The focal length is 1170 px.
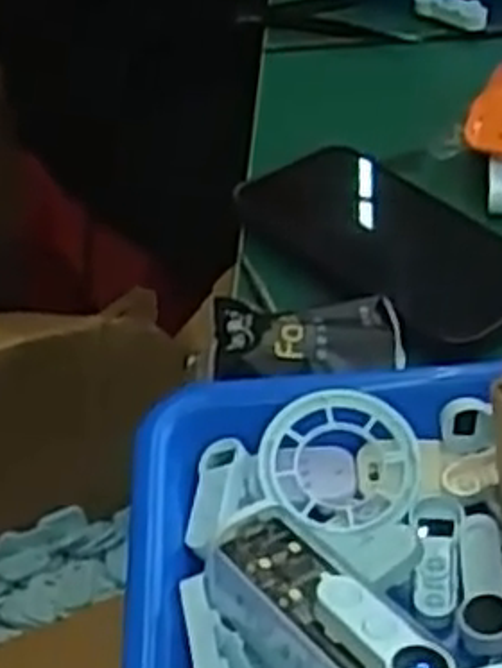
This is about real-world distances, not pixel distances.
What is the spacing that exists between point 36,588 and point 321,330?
1.680 feet

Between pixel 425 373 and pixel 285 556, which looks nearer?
pixel 285 556

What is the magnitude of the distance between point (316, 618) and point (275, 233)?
26.5 centimetres

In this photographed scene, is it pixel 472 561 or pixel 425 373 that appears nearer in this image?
pixel 472 561

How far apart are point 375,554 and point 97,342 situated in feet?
1.538

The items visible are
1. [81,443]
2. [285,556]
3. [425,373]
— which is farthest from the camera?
[81,443]

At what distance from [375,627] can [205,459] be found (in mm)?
122

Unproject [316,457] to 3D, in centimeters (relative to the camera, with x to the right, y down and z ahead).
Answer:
(2.4, 4.6, 42.9)

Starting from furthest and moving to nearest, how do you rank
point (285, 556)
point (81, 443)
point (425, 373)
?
1. point (81, 443)
2. point (425, 373)
3. point (285, 556)

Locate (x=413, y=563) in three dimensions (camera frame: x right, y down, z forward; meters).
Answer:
(0.053, 0.075, 0.378)

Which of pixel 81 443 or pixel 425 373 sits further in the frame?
pixel 81 443

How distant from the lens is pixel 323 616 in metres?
0.330

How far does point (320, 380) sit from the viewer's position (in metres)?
0.432

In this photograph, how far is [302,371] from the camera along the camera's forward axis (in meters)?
0.439

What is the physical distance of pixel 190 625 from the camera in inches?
14.71

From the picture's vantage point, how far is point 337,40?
0.659m

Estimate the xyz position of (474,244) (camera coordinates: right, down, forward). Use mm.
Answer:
(100, -40, 526)

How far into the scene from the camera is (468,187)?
0.549m

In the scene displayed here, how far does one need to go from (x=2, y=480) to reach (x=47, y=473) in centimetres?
3.4

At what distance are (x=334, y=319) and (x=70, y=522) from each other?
50.9 cm

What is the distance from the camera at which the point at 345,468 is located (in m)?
0.424

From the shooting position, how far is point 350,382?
43.0 cm

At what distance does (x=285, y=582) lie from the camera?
0.347 m
